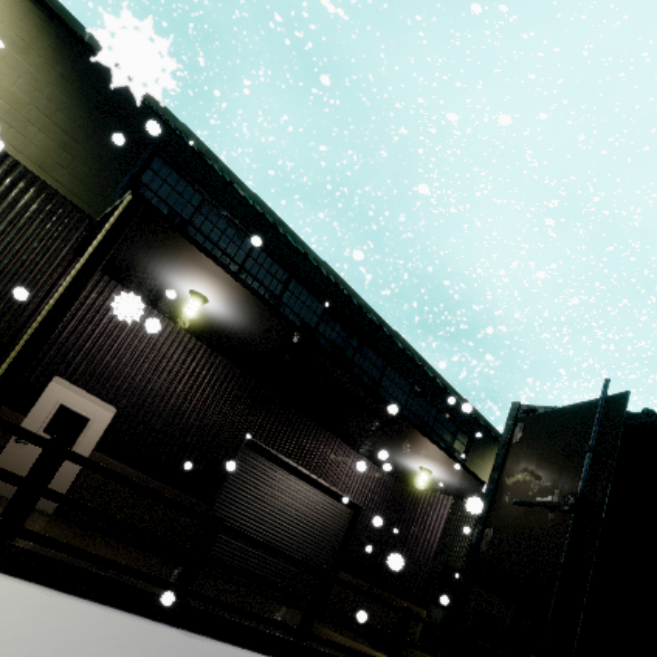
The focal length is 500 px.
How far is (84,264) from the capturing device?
22.9 feet

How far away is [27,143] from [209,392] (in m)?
6.46

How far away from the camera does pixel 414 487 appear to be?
1633 centimetres

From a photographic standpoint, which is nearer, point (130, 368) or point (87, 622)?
point (87, 622)

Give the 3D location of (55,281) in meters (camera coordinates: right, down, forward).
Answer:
(-5.70, -0.94, 10.30)

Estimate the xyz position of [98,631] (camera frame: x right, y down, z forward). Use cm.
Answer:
(-236, 312, 482)

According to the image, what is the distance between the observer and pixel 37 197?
27.7ft

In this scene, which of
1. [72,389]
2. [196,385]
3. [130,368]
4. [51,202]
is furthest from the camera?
[196,385]

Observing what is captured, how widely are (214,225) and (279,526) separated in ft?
27.6

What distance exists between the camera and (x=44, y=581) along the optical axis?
6.25 metres

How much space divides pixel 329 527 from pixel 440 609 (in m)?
4.26

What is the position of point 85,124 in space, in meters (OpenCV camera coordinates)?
(-4.34, -3.60, 9.07)

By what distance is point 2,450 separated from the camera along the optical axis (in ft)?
30.8

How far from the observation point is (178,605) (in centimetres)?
738

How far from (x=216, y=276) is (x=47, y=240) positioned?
290cm

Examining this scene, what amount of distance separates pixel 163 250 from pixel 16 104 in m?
3.29

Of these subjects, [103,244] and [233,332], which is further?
[233,332]

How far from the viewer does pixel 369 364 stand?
1346 centimetres

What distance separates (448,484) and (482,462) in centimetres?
273

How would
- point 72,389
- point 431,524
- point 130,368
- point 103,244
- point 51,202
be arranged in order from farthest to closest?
1. point 431,524
2. point 130,368
3. point 72,389
4. point 51,202
5. point 103,244

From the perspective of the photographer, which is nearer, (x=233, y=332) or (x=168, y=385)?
(x=233, y=332)

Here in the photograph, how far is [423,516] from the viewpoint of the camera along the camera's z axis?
1550 cm

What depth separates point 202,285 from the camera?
9.28m
